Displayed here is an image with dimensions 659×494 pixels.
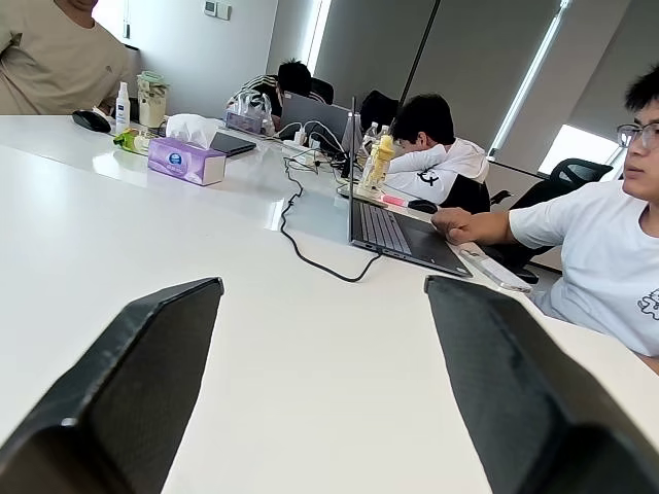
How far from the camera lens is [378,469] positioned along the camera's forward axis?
0.721ft

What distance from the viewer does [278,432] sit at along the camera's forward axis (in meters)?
0.221

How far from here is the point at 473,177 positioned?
4.353 ft

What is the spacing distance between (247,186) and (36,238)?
1.510ft

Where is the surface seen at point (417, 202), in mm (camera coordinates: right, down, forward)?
(328, -230, 1157)

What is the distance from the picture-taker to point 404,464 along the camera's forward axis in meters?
0.229

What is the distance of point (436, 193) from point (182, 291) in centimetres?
136.4

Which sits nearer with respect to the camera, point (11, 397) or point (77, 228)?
point (11, 397)

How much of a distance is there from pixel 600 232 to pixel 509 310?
3.037 feet

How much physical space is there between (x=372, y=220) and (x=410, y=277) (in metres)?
0.257

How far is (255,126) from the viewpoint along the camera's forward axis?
1.611 metres

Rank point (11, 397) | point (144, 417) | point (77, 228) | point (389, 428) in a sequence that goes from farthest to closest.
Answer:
point (77, 228), point (389, 428), point (11, 397), point (144, 417)

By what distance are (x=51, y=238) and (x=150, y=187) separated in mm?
245

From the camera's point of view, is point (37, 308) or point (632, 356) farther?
point (632, 356)

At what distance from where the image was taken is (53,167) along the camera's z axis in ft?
1.715

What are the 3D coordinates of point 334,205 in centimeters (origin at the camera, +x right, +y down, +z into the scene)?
(1.4, -15.8, 83.4)

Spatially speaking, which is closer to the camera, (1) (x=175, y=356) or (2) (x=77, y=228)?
(1) (x=175, y=356)

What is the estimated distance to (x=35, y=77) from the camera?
3.494ft

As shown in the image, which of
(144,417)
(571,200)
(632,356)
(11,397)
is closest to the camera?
(144,417)

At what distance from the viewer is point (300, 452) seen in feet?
0.700

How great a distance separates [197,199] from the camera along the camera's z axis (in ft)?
1.931

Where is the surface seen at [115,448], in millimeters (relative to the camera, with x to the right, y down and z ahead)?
(-38, 32, 55)

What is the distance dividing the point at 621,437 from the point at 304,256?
1.512ft
